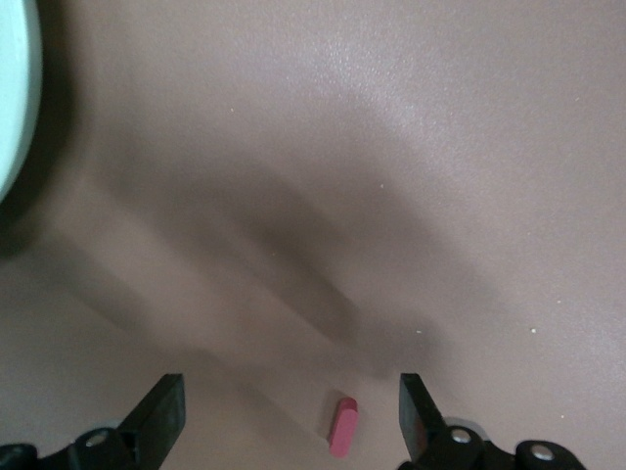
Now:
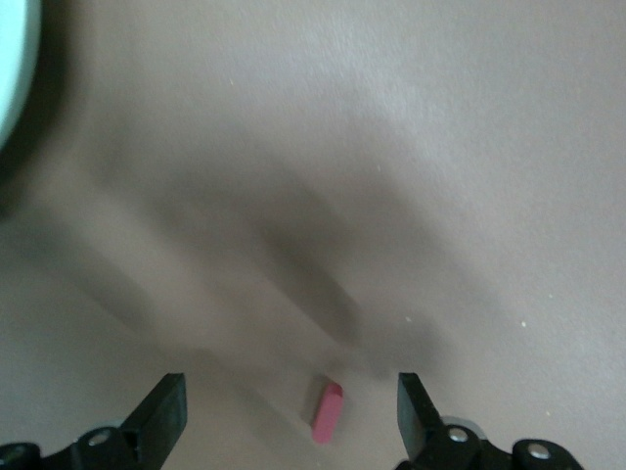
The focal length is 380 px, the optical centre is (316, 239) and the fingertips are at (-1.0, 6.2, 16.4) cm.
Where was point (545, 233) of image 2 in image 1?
[550, 240]
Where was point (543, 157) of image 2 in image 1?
[544, 166]
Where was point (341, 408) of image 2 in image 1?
[357, 422]
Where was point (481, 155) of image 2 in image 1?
[483, 167]
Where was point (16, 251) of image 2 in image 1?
[27, 273]
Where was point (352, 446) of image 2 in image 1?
[369, 457]
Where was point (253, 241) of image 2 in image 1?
[252, 248]
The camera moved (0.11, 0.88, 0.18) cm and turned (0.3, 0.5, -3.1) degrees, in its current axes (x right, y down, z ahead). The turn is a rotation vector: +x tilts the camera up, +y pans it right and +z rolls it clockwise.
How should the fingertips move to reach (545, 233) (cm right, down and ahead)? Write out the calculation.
In image 1: (550, 240)
Lens distortion: small
With the camera's turn undone = (550, 240) rotated by (-0.3, -0.5, 3.1) degrees = (545, 254)
Shift in y = 254 - 233 = 21 px
Pixels from centre = 254 - 239 = 15 px
Depth = (focal length * move down - pixels from centre * move ahead) / shift = (380 * 0.88 - 15 * 0.18) / 21 = (334.4 - 2.7) / 21 = 331.7 / 21 = 15.8 cm
Right of the camera = (x - centre x) * depth / focal length = (545 - 316) * 15.8 / 380 = 9.5 cm
Down from the camera = (y - centre y) * depth / focal length = (233 - 239) * 15.8 / 380 = -0.2 cm
Offset = (right, down, depth) - fingertips = (9.5, -0.2, 15.8) - (-1.0, 6.2, 16.4) = (10.5, -6.4, -0.6) cm
Between the fingers? no
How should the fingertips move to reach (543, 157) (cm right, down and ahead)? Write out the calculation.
In image 1: (544, 166)
Lens distortion: small
With the camera's turn undone = (544, 166) rotated by (-0.3, -0.5, 3.1) degrees = (543, 181)
Shift in y = 181 - 157 = 24 px
Pixels from centre = 181 - 239 = -58 px
Depth = (focal length * move down - pixels from centre * move ahead) / shift = (380 * 0.88 - (-58) * 0.18) / 24 = (334.4 - (-10.44)) / 24 = 344.84 / 24 = 14.4 cm
Right of the camera = (x - centre x) * depth / focal length = (543 - 316) * 14.4 / 380 = 8.6 cm
Down from the camera = (y - centre y) * depth / focal length = (157 - 239) * 14.4 / 380 = -3.1 cm
Offset = (right, down, depth) - fingertips = (8.6, -3.1, 14.4) - (-1.0, 6.2, 16.4) = (9.6, -9.3, -2.0) cm
Between the fingers? no
